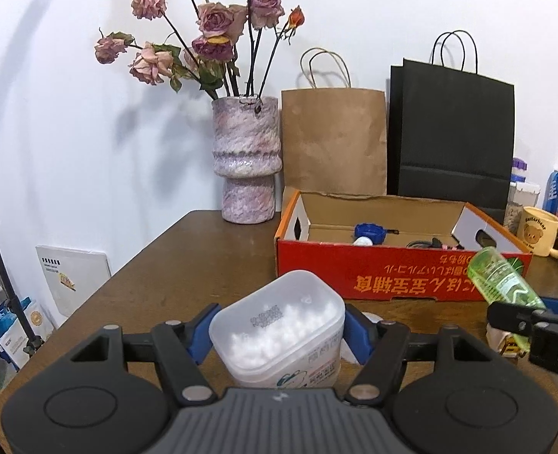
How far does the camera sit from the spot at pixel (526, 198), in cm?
Roughly 43.9 centimetres.
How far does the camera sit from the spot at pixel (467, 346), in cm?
Roughly 7.6 centimetres.
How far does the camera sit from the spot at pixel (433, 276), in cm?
Roughly 28.4 centimetres.
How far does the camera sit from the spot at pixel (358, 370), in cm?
Roughly 21.4 centimetres.
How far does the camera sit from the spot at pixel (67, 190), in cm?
Roughly 72.1 centimetres.
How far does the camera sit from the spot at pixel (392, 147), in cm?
Roughly 52.0 centimetres.
